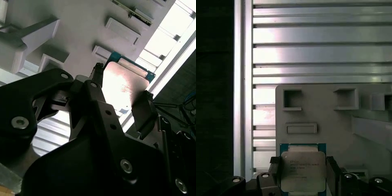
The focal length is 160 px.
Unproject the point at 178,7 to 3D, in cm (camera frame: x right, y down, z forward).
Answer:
(12.4, -14.0, 23.8)

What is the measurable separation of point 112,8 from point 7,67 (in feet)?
0.572

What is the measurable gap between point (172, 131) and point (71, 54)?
22.8cm

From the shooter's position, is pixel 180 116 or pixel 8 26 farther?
pixel 180 116

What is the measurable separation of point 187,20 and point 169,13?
0.102ft

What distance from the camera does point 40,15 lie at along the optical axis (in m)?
0.257

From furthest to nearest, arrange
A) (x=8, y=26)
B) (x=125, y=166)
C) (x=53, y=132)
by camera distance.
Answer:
1. (x=53, y=132)
2. (x=8, y=26)
3. (x=125, y=166)

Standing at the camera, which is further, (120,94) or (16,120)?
(120,94)

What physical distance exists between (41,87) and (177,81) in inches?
50.83

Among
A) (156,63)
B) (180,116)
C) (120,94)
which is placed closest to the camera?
(120,94)

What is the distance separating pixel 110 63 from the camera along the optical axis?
13.3 cm

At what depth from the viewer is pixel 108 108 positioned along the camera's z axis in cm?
8.9

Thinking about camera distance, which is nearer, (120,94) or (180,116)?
(120,94)

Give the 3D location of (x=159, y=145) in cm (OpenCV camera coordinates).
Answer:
(3.5, 2.7, 8.9)

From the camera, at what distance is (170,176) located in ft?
0.219

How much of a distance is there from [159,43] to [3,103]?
0.872 ft

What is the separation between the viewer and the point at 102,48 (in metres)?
0.267

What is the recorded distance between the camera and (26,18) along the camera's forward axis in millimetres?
262

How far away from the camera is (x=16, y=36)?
0.155 metres

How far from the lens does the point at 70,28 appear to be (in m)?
0.264

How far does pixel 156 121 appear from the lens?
0.374 ft

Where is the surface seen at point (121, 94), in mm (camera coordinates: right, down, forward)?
(22, -4, 151)
